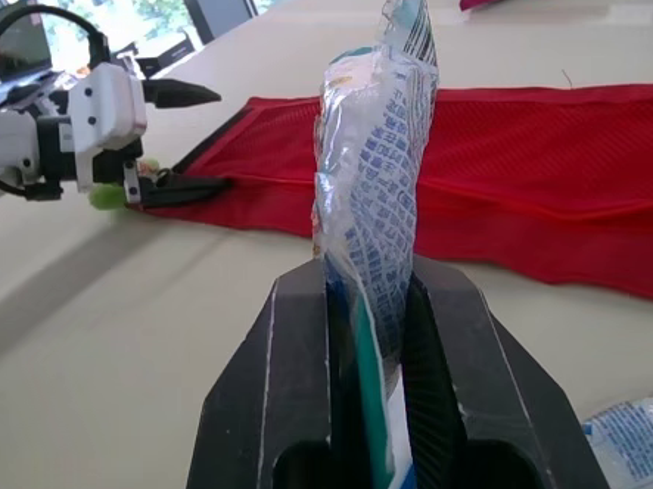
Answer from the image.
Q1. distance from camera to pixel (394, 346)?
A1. 3.1 in or so.

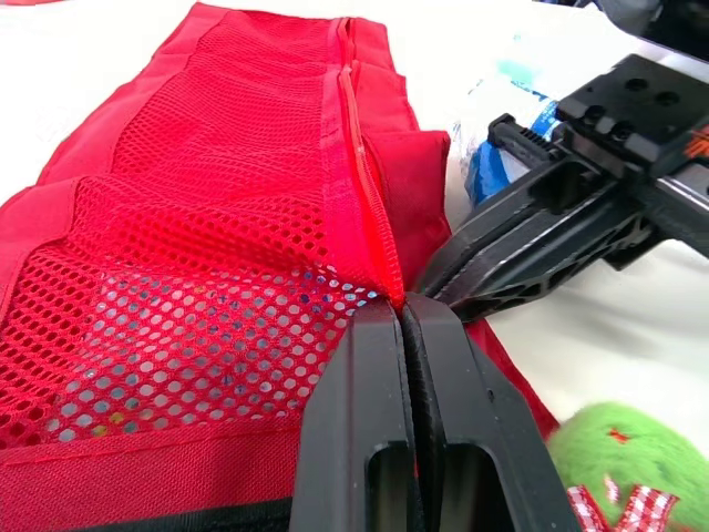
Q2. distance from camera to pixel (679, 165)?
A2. 4.7 in or so.

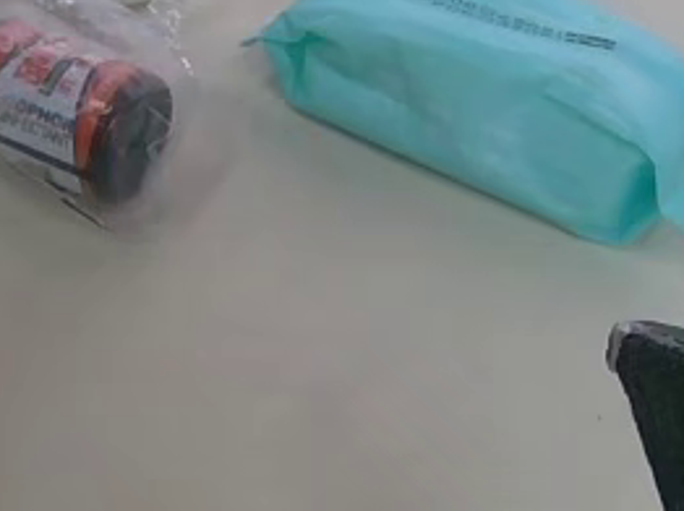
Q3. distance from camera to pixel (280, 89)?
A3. 9.7 in or so.

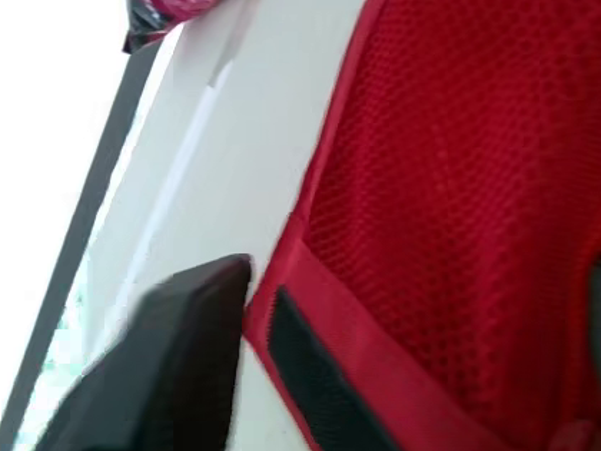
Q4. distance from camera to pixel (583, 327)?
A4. 3.4 in or so.

